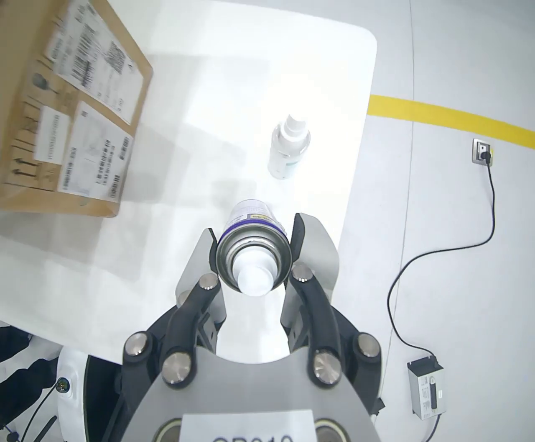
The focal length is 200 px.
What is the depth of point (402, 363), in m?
0.873
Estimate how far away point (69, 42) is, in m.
0.157
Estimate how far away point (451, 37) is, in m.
0.882
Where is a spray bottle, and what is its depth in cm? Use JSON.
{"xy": [288, 146], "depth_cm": 18.9}
